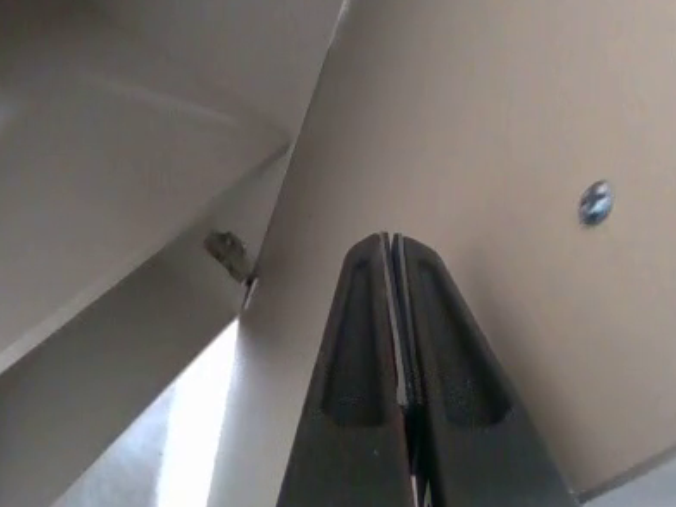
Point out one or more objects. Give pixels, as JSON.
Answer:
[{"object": "screw", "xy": [594, 202]}]

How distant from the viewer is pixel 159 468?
668mm

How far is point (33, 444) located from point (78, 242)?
0.281 meters

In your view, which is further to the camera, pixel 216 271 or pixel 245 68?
pixel 216 271

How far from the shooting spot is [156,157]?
0.429 metres

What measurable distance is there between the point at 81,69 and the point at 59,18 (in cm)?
6.8

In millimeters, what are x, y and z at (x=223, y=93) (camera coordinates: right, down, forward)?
(-101, -140, 506)

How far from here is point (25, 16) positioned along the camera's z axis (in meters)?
0.471

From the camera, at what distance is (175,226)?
400mm

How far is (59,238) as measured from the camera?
35.6cm

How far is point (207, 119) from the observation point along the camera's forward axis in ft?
1.569

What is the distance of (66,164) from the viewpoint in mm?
393

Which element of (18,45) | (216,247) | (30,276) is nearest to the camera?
(30,276)

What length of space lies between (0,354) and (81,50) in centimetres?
28.0

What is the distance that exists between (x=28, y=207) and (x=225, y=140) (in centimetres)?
16.6

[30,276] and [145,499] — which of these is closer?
[30,276]

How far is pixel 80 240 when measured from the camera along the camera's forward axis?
0.361m

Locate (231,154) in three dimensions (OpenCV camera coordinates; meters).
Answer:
(-0.086, -0.081, 0.467)
